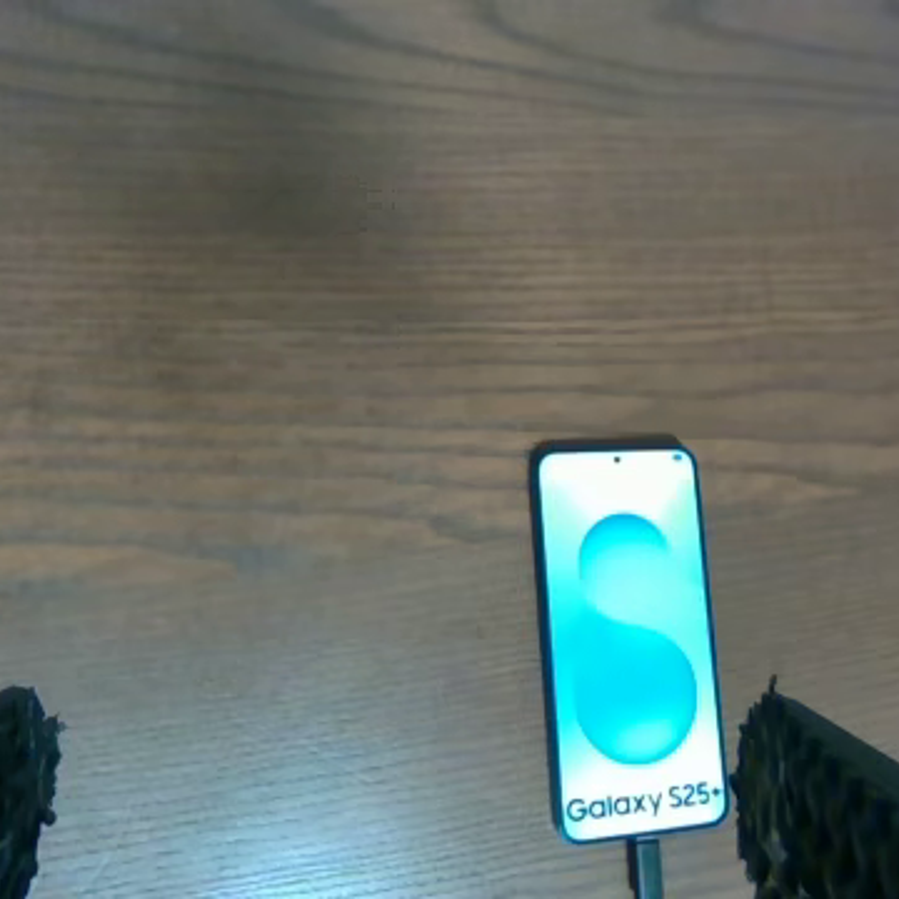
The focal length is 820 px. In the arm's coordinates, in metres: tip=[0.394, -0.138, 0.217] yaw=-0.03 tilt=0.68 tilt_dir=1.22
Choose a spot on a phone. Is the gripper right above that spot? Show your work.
Phone: pixel (615, 498)
Going straight down, the gripper lands at: (252, 643)
Error right in the picture ≈ 0.146 m
Error up in the picture ≈ 0.059 m
Picture right, in the arm's axes = (cos(yaw), sin(yaw)) = (cos(-0.03), sin(-0.03)) = (1.000, -0.030)
Picture up, in the arm's axes = (-sin(yaw), cos(yaw)) = (0.030, 1.000)
Move = error right × picture right + error up × picture up = 0.146 × (1.000, -0.030) + 0.059 × (0.030, 1.000) = (0.148, 0.055) m
Target = tip + move = (0.394, -0.138) + (0.148, 0.055) = (0.542, -0.083) m
Distance to move = √(0.148² + 0.055²) = 0.158 m
Lined up (within 0.02 m)? 0.158 ≥ 0.02, so no
